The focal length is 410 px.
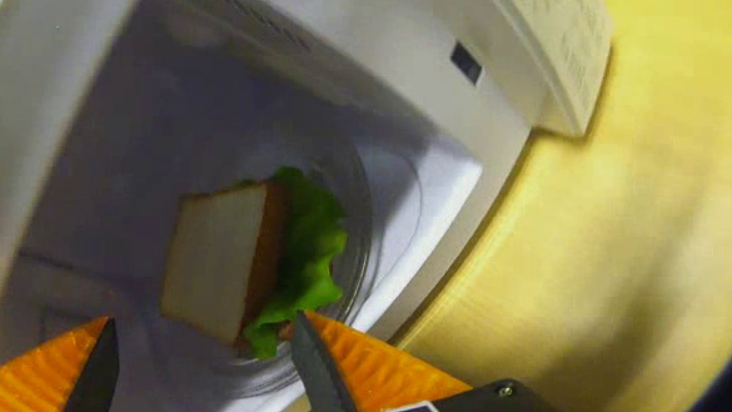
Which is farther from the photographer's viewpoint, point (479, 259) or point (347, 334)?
point (479, 259)

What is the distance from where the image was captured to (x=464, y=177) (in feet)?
0.668

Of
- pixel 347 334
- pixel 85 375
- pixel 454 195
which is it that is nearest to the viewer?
pixel 85 375

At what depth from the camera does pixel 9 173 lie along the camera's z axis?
65 millimetres

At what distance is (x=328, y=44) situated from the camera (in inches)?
4.47

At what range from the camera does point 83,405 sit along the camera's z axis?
77mm

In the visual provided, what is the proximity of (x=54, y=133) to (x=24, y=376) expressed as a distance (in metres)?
0.083

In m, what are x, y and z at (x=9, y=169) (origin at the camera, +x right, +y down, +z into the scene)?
(-0.081, -0.007, 0.065)

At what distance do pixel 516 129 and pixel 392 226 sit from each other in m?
0.091

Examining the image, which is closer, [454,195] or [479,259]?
[454,195]

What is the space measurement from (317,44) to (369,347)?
0.114 m

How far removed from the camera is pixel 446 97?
0.158 m

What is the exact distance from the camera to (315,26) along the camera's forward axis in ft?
0.345

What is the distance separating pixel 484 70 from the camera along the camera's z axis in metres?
0.167

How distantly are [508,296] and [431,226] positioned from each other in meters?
0.070

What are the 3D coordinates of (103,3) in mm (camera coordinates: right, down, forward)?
(-54, -51, 63)

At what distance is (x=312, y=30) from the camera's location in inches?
4.16
